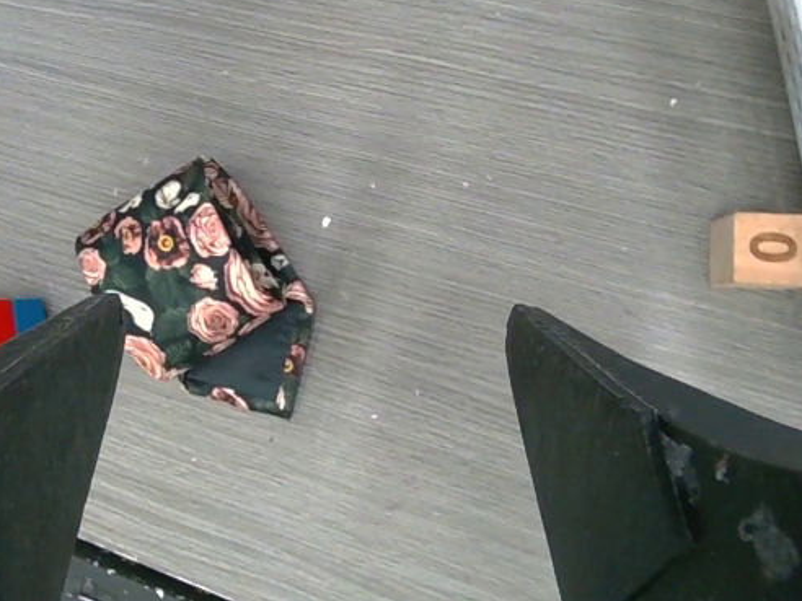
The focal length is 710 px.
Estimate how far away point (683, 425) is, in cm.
8.2
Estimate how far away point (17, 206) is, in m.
0.383
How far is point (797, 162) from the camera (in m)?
0.317
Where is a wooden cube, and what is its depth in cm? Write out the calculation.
Location: (760, 250)
Edge pixels: (762, 212), (762, 287)
Apparent size = 287 - 212 = 75 px
True size ≈ 3.1 cm
Depth = focal length · true size / apparent size = 710 · 3.1 / 75 = 29.3 cm
